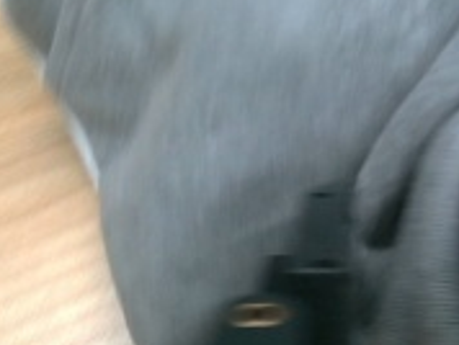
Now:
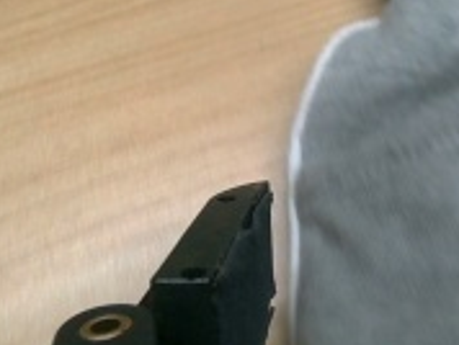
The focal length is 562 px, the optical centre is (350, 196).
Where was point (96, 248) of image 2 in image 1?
[9, 179]
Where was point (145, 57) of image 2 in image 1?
hidden
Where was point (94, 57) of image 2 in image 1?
[9, 48]
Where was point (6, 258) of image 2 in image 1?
out of view
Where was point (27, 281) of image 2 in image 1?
out of view
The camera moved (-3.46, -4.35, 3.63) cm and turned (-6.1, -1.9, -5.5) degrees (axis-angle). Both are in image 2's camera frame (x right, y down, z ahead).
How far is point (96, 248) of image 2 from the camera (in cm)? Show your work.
In image 1: (9, 179)
Lens distortion: small
Without the rotation = (9, 179) rotated by (6.1, 1.9, 5.5) degrees = (36, 88)
Shift in y = 88 - 248 = -160 px
Pixels from centre = 88 - 196 = -108 px
Depth = (focal length · move down - pixels from centre · move ahead) / shift = (562 · (-4.35) - (-108) · 3.63) / (-160) = (-2444.7 - (-392.04)) / (-160) = -2052.66 / (-160) = 12.8 cm
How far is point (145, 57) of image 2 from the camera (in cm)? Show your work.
In image 1: hidden, so can't triangulate
Depth ≈ 14.9 cm
